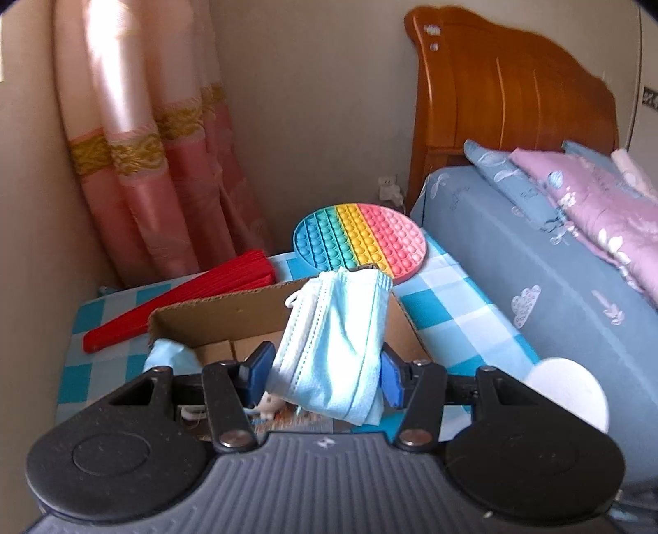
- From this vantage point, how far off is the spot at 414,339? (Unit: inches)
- Depth: 9.8 inches.
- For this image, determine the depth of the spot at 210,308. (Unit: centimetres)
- About 27.8 centimetres.
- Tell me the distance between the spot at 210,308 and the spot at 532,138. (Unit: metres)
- Approximately 1.408 metres.
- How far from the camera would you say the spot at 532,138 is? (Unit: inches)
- 40.0 inches, roughly.
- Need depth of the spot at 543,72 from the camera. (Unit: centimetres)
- Approximately 88.1 centimetres.
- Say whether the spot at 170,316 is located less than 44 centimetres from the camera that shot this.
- Yes
